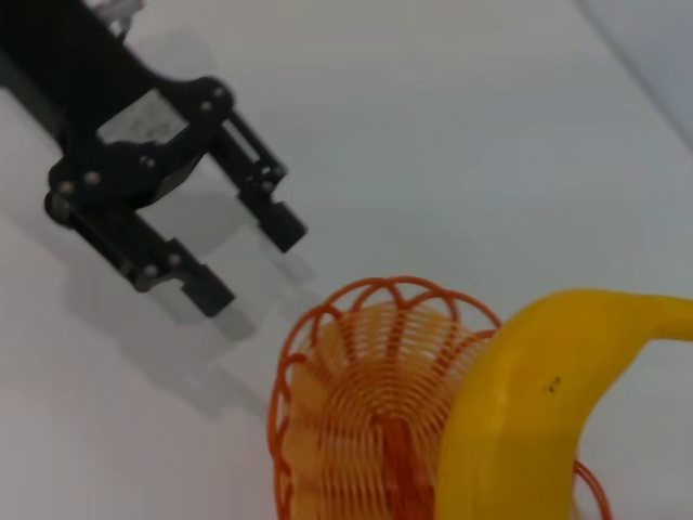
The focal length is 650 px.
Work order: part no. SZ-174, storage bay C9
In this image, which is closer: the basket at pixel (357, 433) or the point at (616, 389)? Return JSON. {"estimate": "basket at pixel (357, 433)"}
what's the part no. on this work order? SZ-174
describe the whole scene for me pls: A black two-fingered gripper reaches in from the upper left over a pale, plain surface. A woven basket with a looped orange-red rim sits at the bottom, with a yellow banana in front of it on the right.
The point at (170, 288) closer than 23cm to the lens? Return JSON. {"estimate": false}
Is the gap between the camera and the point at (154, 249) smaller than 10cm? Return JSON. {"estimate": false}
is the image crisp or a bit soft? A bit soft
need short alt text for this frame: Black gripper near a basket and banana
